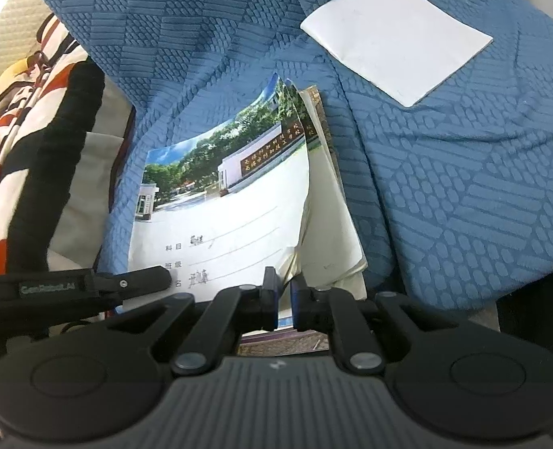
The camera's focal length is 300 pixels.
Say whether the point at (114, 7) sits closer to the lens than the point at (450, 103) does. no
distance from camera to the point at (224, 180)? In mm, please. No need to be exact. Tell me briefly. I'd say 237 mm.
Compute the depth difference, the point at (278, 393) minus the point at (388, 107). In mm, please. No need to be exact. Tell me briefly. Around -206 mm, I think.
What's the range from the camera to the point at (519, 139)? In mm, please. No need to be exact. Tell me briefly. Its depth is about 182 mm.
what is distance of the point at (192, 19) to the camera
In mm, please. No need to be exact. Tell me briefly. Depth: 349 mm.
